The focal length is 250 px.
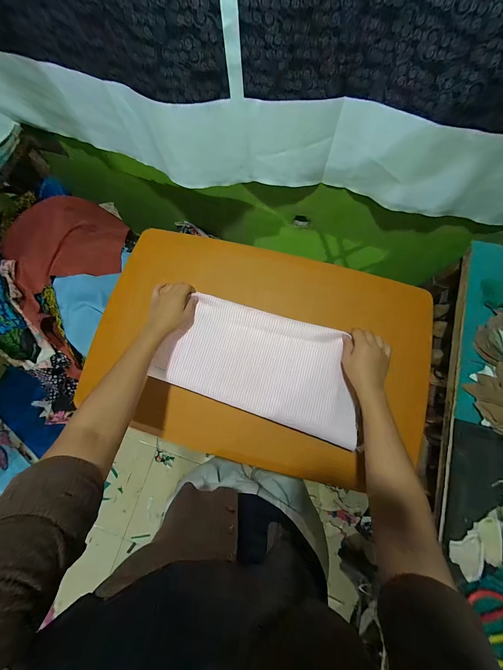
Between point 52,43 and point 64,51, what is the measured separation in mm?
27

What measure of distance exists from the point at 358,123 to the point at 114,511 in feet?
5.383

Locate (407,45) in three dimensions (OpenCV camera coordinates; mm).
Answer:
(269, -501, 432)

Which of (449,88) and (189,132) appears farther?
(189,132)

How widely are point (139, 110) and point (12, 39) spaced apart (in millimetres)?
296

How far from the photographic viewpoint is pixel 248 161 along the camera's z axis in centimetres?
70.5

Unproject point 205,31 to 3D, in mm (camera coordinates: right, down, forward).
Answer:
(-82, -541, 445)

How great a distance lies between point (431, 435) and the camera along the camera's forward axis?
30.64 inches

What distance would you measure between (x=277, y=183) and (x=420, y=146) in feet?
1.206

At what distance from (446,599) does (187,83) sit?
859 mm

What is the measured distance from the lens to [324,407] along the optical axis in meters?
0.509

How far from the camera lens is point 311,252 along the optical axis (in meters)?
1.030

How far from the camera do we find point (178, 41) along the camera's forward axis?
17.97 inches

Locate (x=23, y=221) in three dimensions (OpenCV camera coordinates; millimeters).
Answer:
(-758, -376, 830)

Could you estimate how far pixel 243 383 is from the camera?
1.831ft

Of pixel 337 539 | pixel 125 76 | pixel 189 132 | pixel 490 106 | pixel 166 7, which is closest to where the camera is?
pixel 166 7

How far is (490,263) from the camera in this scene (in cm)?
67.4

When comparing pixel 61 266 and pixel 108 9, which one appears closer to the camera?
pixel 108 9

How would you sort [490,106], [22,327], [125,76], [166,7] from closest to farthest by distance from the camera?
[166,7], [490,106], [125,76], [22,327]

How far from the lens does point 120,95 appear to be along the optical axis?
617mm

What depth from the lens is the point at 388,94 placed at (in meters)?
0.504

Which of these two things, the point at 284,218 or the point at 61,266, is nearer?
the point at 61,266

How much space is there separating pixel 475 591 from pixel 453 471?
21.8 cm
